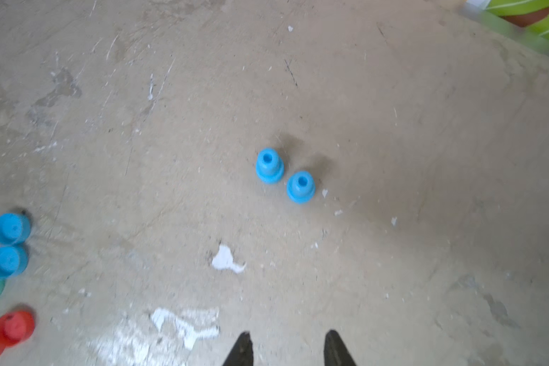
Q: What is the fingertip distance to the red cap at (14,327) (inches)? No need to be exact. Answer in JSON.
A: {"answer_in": 10}
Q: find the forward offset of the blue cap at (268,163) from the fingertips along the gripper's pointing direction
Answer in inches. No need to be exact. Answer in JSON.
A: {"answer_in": 5}
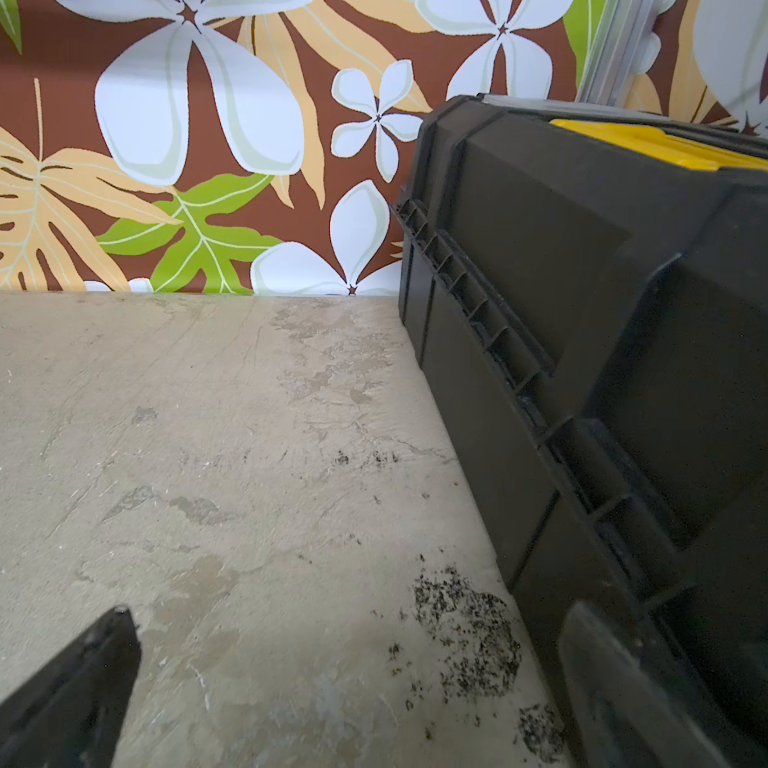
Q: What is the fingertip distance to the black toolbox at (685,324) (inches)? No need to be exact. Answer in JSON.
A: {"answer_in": 5}
